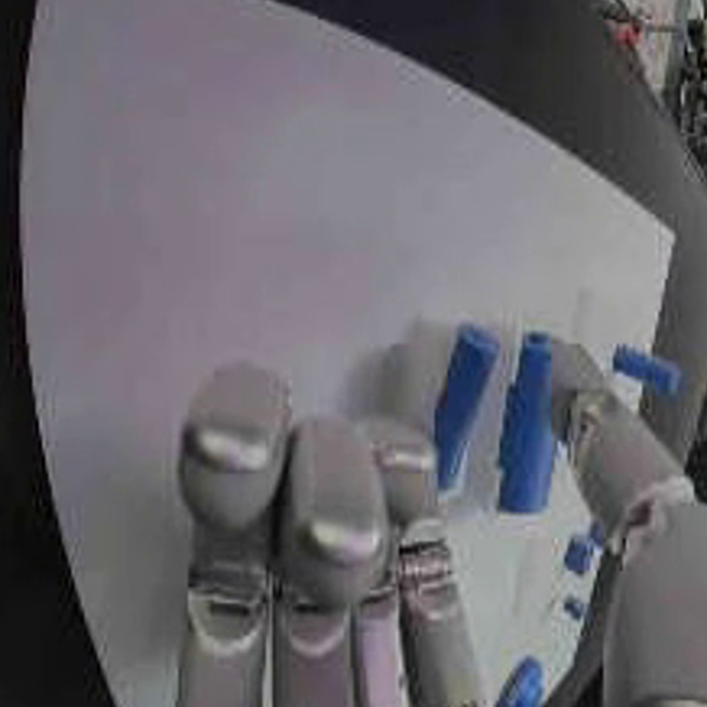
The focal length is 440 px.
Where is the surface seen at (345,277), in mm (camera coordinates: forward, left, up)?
(136, 3, 19)

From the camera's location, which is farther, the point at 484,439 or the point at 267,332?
the point at 484,439

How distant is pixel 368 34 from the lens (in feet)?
0.404

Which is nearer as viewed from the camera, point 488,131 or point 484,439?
point 488,131

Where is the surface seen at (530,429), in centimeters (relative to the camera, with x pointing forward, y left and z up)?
(16.3, -7.0, -2.3)

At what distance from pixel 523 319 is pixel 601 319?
88 mm

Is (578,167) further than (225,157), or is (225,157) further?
(578,167)

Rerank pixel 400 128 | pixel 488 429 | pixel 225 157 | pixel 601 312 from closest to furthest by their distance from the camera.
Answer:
pixel 225 157 < pixel 400 128 < pixel 488 429 < pixel 601 312

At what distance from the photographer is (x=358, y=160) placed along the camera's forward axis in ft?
0.427

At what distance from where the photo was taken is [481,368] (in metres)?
0.157

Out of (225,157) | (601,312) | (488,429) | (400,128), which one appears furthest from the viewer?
(601,312)

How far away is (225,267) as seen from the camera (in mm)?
114

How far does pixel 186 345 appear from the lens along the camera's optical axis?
11.2 centimetres

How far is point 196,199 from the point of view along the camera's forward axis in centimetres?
10.7

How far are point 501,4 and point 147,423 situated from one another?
0.540ft

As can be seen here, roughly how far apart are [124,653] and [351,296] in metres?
0.109

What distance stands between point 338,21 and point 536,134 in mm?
100

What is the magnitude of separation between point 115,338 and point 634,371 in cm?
26.9

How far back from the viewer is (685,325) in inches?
15.17

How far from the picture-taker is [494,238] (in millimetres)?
171

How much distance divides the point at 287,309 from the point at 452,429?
75 millimetres

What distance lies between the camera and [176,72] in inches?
3.83

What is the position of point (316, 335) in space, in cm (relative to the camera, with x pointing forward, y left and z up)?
(13.4, 1.1, 0.4)
